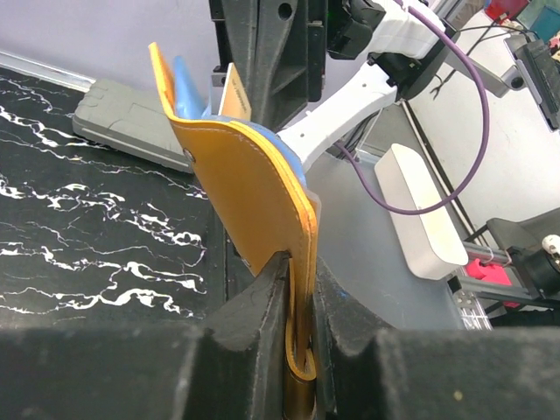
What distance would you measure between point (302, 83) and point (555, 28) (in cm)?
298.6

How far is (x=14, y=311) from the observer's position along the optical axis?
1.408 ft

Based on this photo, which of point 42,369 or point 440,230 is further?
point 440,230

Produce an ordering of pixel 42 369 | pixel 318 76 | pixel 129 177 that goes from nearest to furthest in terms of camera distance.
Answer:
1. pixel 42 369
2. pixel 318 76
3. pixel 129 177

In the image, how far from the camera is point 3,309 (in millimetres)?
425

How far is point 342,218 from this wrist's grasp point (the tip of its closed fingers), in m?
0.644

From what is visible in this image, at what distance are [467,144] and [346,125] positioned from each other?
2525mm

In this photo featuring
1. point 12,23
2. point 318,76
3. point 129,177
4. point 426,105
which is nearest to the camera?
point 318,76

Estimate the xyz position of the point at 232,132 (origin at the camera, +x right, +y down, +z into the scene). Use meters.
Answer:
(-0.015, -0.024, 0.119)

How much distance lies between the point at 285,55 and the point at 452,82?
320.1cm

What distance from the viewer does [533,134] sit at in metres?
2.276

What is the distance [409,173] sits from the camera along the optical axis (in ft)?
2.799

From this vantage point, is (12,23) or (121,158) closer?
(121,158)

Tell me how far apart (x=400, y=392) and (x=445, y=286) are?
2.808 ft

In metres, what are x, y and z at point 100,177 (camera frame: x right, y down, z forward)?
(-0.270, -0.050, 0.586)

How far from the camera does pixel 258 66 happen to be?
0.208 meters

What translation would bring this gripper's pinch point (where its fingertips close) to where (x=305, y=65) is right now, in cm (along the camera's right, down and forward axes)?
(1.0, -11.3, 9.7)

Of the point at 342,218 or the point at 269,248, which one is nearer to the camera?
the point at 269,248

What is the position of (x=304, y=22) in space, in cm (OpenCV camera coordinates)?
(1.6, -11.4, 22.9)

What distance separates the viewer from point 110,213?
1.822 ft

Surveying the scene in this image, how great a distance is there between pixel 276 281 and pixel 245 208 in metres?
0.037

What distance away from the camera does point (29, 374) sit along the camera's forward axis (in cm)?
3.2

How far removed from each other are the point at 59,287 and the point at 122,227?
0.380ft

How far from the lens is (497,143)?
8.185ft

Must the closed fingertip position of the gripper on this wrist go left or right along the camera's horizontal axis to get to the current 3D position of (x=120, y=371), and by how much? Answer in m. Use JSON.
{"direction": "left", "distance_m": 0.020}

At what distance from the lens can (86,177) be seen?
57.6 centimetres

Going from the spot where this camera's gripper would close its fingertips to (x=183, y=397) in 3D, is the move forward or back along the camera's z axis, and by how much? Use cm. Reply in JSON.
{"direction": "back", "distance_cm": 11.6}
